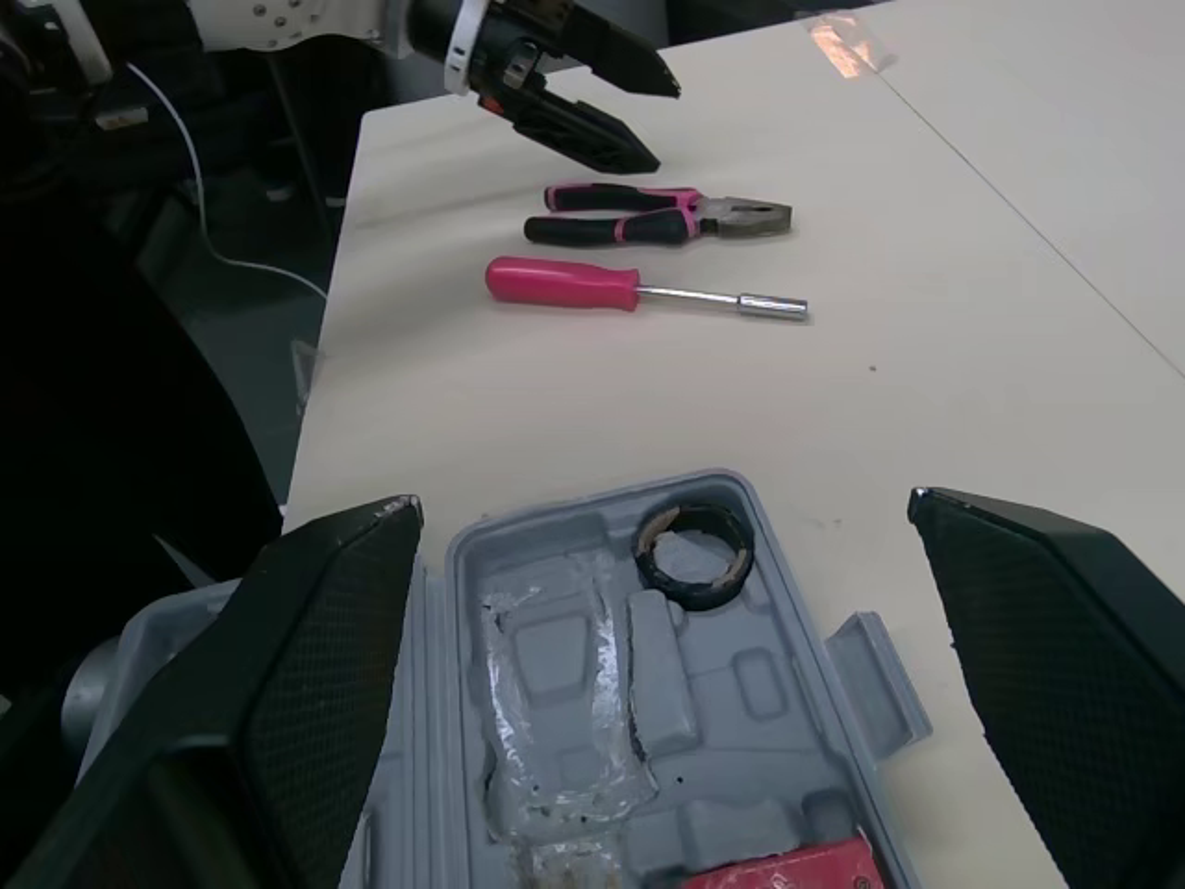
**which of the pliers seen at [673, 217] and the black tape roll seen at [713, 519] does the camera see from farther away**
pliers

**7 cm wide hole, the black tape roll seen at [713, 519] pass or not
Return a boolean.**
True

